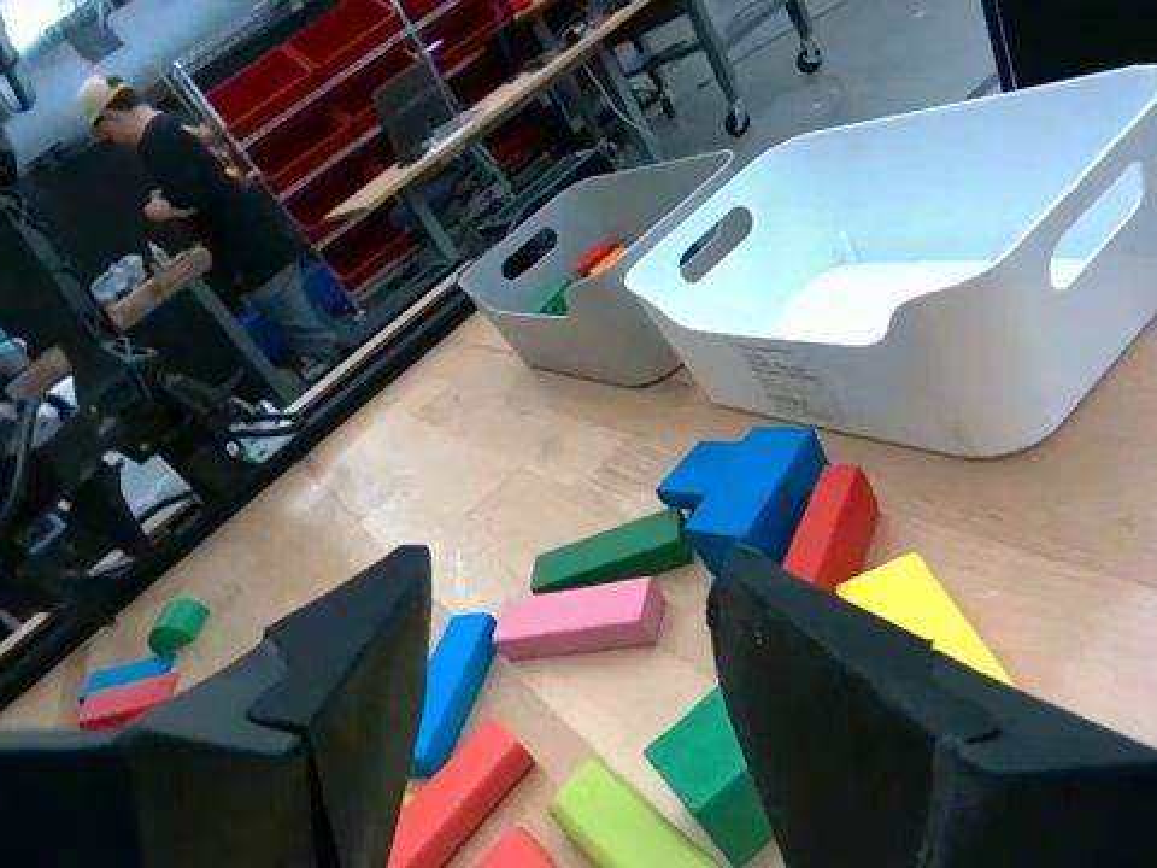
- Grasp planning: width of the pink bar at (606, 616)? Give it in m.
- 0.025 meters
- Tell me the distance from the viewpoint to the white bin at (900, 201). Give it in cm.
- The depth is 39.2 centimeters.
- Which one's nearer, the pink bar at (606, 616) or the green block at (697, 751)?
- That's the green block.
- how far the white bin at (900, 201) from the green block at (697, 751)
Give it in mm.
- approx 302 millimeters
